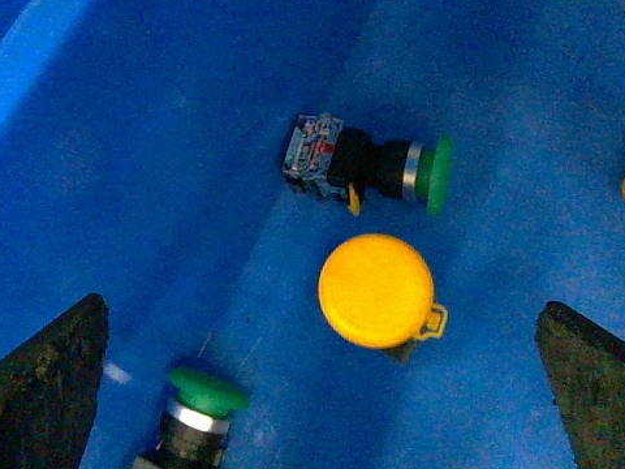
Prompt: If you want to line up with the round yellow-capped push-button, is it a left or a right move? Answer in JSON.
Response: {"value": "right"}

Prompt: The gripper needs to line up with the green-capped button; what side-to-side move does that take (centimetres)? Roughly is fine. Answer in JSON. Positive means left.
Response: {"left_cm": -4}

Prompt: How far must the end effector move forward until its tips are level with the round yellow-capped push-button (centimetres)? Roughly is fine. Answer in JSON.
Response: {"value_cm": 8}

